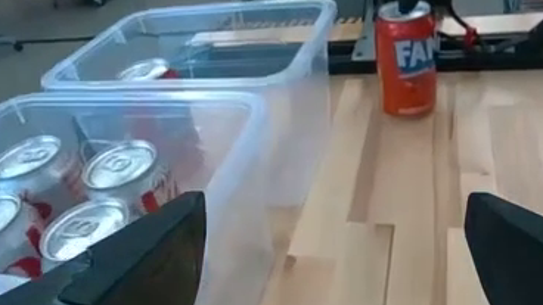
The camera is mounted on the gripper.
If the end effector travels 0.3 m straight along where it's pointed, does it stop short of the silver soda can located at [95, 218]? No
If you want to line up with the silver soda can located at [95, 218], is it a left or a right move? Left
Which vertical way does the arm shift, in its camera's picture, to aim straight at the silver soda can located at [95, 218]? Down
